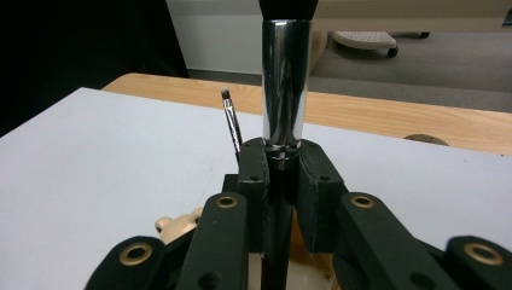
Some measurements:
Prompt: Before I do anything, I need to know how wide the silver ferrule seen at (286, 33) is. (in inches) Leave out the unit.
Response: 0.5

Prompt: What is the depth value of the silver ferrule seen at (286, 33)? (in inches) Leave out the unit.
Response: 2.8

Prompt: real length of the silver ferrule seen at (286, 33)? (in inches) Leave out the unit.
Response: 1.6

